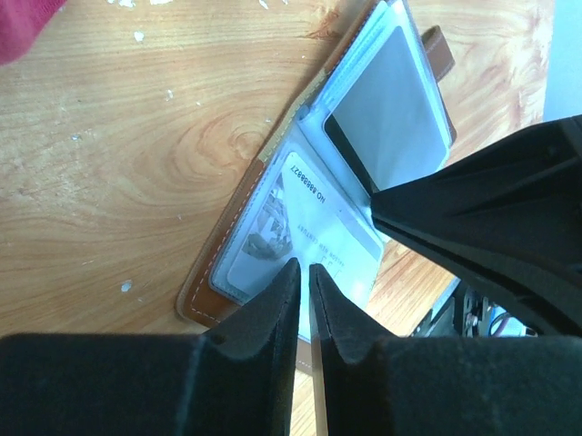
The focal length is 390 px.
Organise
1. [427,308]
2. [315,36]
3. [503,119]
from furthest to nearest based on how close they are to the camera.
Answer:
[503,119], [427,308], [315,36]

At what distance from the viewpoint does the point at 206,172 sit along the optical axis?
4.89 inches

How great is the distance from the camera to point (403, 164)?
0.194 metres

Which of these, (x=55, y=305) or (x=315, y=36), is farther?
(x=315, y=36)

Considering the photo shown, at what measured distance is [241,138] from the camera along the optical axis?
133 millimetres

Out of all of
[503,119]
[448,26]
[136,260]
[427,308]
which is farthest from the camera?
[503,119]

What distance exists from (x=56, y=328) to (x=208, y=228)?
50 mm

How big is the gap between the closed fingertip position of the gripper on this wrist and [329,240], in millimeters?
21

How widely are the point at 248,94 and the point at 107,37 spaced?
1.86 inches

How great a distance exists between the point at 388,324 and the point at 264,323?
0.587 feet

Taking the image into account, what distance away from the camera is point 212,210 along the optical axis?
0.420 feet

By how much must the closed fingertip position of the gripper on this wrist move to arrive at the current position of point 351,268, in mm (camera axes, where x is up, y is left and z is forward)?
(-3, -24, 29)

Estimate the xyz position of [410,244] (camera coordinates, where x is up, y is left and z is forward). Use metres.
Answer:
(-0.012, -0.052, 0.168)

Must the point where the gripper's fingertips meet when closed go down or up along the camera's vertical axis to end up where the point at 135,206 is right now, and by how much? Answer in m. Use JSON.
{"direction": "up", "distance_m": 0.023}

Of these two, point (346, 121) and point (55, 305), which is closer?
point (55, 305)

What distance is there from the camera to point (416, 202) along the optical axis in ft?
0.538

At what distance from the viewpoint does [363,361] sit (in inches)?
1.62

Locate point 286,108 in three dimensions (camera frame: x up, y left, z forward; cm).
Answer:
(4.1, 0.1, 14.7)

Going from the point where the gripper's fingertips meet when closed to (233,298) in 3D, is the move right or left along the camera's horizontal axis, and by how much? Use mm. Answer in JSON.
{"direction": "left", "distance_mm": 23}

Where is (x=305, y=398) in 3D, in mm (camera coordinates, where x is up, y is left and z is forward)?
(-87, -7, 187)

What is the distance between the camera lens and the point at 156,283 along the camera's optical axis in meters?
0.117

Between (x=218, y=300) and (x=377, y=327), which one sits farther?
(x=218, y=300)

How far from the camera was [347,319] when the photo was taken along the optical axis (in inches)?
3.58

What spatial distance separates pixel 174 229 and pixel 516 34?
15.85 inches

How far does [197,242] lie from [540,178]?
0.119 meters

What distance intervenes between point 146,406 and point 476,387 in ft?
0.088

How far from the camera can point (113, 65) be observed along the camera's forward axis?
9.8 cm
